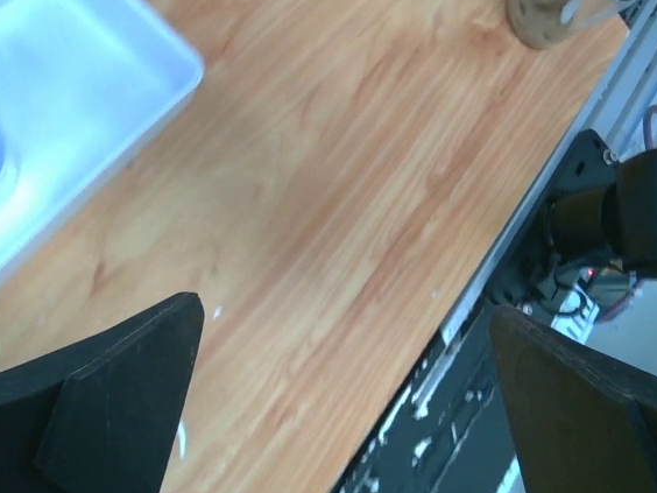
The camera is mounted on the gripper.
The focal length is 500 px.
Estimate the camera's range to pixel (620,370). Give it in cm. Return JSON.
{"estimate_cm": 9.2}
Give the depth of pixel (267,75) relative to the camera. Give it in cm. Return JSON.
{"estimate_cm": 34.5}
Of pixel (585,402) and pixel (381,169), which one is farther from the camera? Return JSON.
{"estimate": "pixel (381,169)"}
